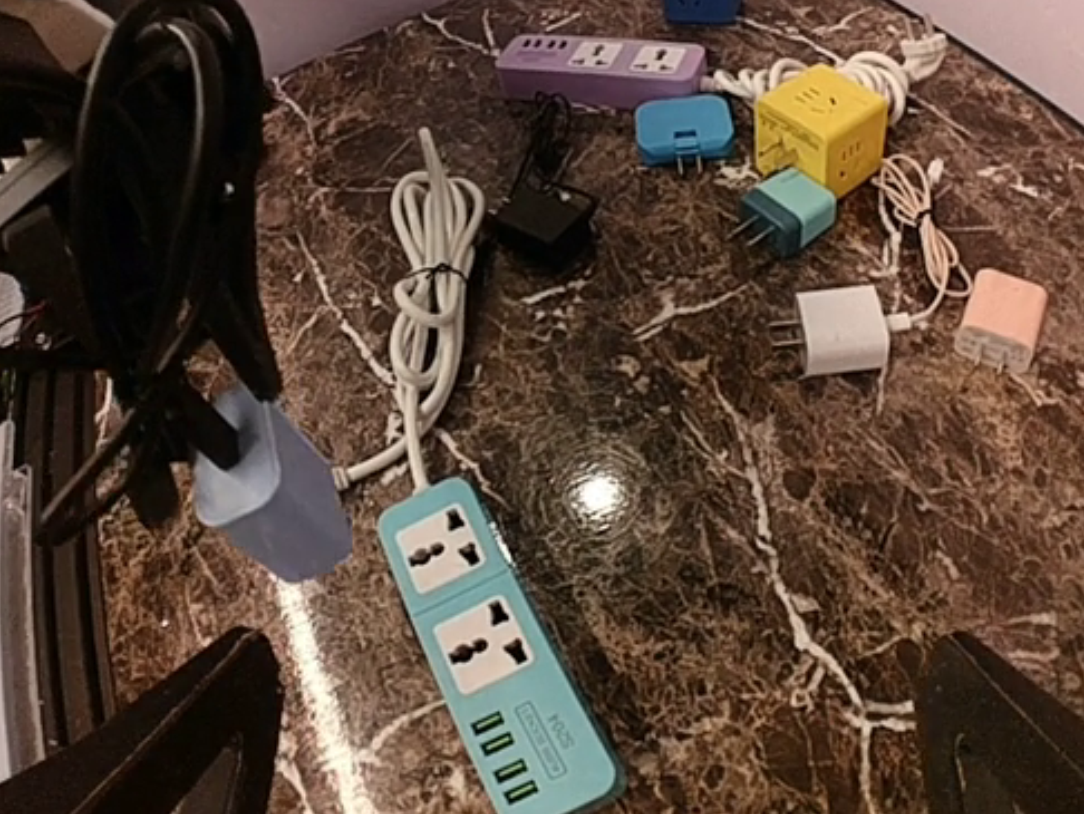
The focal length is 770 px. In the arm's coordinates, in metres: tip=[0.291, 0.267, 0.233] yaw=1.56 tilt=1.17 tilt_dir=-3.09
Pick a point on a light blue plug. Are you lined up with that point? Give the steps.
Light blue plug: pixel (275, 507)
Where the gripper would land if lowered straight down: (679, 796)
Gap right in the image: about -0.091 m
Gap up in the image: about 0.055 m
Image right, in the arm's axes = (cos(yaw), sin(yaw)) = (cos(1.56), sin(1.56)) = (0.011, 1.000)
Image up, in the arm's axes = (-sin(yaw), cos(yaw)) = (-1.000, 0.011)
Move = gap right * image right + gap up * image up = -0.091 * (0.011, 1.000) + 0.055 * (-1.000, 0.011) = (-0.056, -0.090) m
Target = tip + move = (0.291, 0.267) + (-0.056, -0.090) = (0.235, 0.177) m
Distance to move = sqrt((-0.056)^2 + (-0.090)^2) = 0.106 m
Lined up (within 0.02 m)? 0.106 >= 0.02, so no
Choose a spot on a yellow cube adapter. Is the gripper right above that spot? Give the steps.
Yellow cube adapter: pixel (821, 123)
Where the gripper would land if lowered straight down: (679, 796)
Gap right in the image: about 0.104 m
Gap up in the image: about 0.329 m
Image right, in the arm's axes = (cos(yaw), sin(yaw)) = (cos(1.56), sin(1.56)) = (0.011, 1.000)
Image up, in the arm's axes = (-sin(yaw), cos(yaw)) = (-1.000, 0.011)
Move = gap right * image right + gap up * image up = 0.104 * (0.011, 1.000) + 0.329 * (-1.000, 0.011) = (-0.328, 0.108) m
Target = tip + move = (0.291, 0.267) + (-0.328, 0.108) = (-0.037, 0.375) m
Distance to move = sqrt((-0.328)^2 + 0.108^2) = 0.345 m
Lined up (within 0.02 m)? 0.345 >= 0.02, so no
